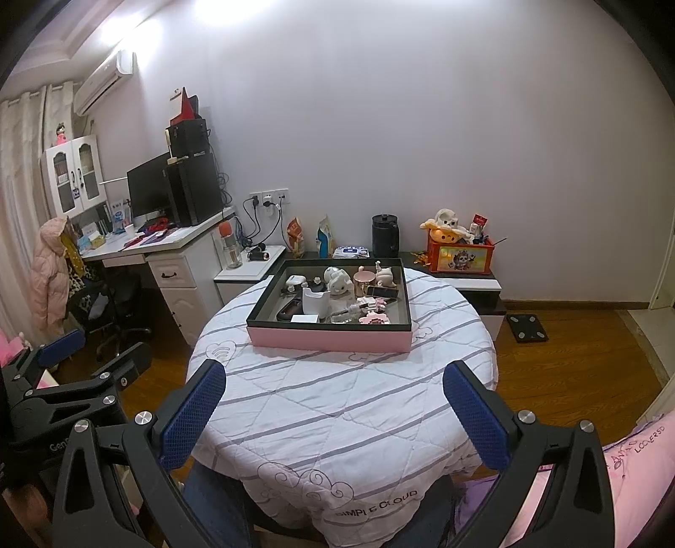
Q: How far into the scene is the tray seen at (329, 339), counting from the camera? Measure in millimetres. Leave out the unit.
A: 418
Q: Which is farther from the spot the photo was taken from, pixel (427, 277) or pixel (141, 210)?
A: pixel (141, 210)
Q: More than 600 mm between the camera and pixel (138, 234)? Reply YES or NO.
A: YES
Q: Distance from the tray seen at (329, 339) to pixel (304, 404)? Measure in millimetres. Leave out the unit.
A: 116
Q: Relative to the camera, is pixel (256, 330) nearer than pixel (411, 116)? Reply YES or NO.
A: YES
